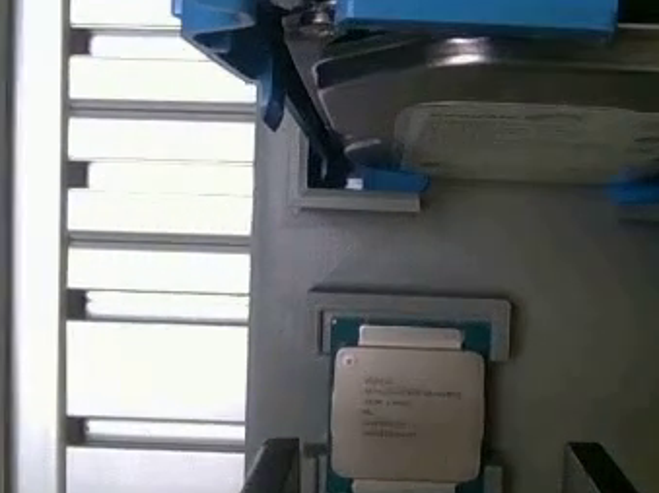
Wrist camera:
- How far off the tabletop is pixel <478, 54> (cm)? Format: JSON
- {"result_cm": 14.8}
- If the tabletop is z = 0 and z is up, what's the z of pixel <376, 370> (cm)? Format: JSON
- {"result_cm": 1.6}
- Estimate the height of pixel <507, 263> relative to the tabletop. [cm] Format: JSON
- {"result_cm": 0.0}
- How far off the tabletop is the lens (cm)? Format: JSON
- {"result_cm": 22.8}
